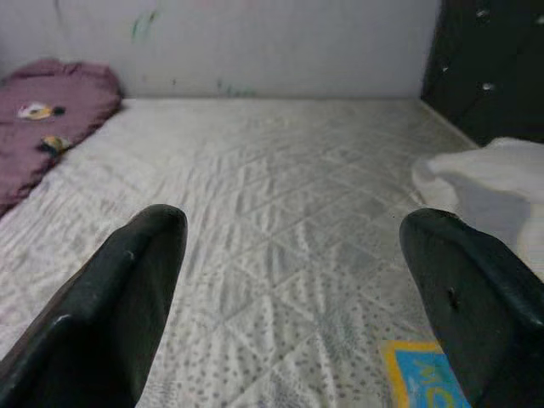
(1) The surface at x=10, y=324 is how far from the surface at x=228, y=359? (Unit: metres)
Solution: roughly 0.336 m
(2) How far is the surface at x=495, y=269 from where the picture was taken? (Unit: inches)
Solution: 2.6 in, roughly.
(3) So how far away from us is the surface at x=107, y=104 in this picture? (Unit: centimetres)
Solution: That's 124.0 cm.
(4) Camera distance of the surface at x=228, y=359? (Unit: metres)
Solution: Approximately 0.461 m.
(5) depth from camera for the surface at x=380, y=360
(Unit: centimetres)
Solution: Maybe 46.4 cm.
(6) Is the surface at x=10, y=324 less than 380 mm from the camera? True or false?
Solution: false
